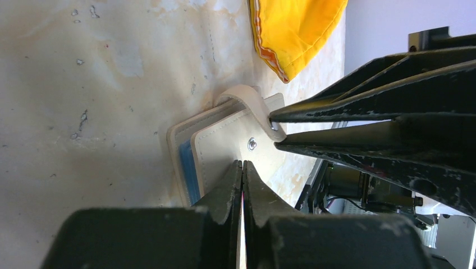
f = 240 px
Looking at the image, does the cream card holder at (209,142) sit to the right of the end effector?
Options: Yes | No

No

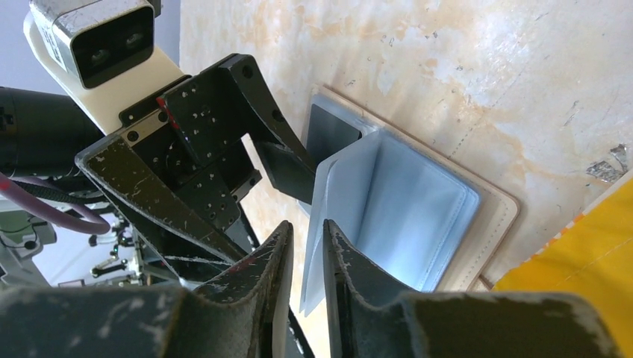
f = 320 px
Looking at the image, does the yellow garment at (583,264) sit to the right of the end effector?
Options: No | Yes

Yes

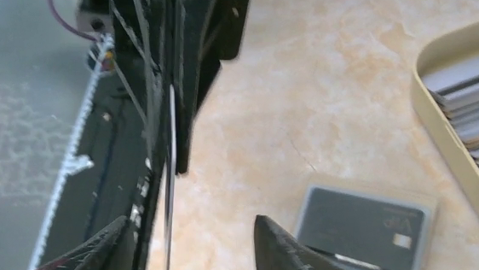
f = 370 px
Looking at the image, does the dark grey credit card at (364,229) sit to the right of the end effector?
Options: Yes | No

Yes

